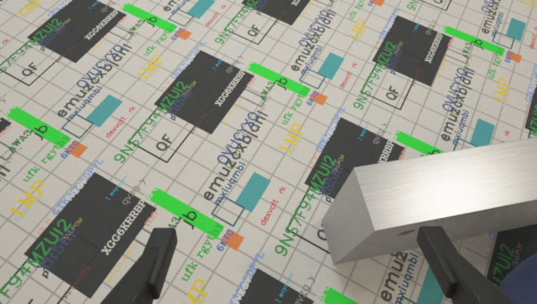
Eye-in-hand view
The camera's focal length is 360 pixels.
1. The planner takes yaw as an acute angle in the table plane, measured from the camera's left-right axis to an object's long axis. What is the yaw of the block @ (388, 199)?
11 deg
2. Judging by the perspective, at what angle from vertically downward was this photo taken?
27 deg
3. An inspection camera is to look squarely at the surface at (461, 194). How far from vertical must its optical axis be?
0 deg
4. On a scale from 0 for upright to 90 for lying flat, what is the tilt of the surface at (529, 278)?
7 deg
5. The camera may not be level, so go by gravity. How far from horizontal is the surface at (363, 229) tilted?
90 deg
